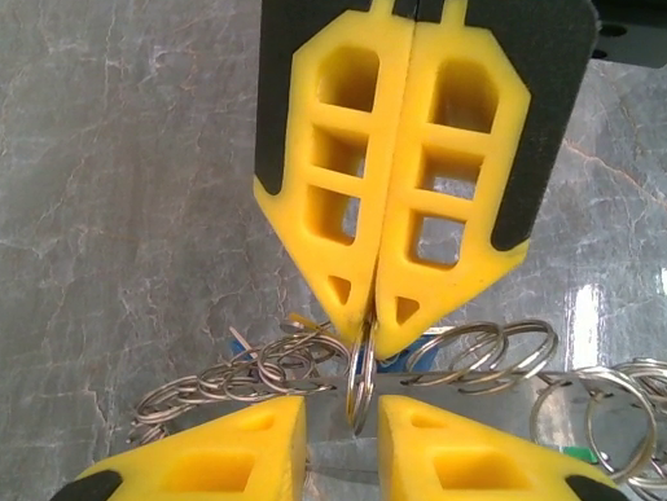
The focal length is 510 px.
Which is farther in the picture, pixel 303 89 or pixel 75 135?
pixel 75 135

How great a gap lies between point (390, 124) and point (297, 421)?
5.1cm

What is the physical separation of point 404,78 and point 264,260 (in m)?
0.192

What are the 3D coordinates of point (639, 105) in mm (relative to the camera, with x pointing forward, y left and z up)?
(301, -184, 87)

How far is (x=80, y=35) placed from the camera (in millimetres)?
342

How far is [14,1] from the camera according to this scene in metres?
0.360

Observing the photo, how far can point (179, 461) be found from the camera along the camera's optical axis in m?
0.071

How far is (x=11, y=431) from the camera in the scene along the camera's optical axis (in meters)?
0.231

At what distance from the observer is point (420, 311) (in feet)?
0.319

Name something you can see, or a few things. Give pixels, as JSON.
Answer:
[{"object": "keyring", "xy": [363, 372]}]

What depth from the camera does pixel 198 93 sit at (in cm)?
31.5

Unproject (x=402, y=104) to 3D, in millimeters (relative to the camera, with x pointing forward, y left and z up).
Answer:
(82, -11, 24)

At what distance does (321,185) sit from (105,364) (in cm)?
19.4

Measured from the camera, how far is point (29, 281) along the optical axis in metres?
0.263

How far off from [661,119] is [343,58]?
0.288 metres

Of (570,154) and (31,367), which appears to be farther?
(570,154)

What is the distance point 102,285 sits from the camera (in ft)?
0.856

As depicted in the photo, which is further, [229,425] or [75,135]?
[75,135]
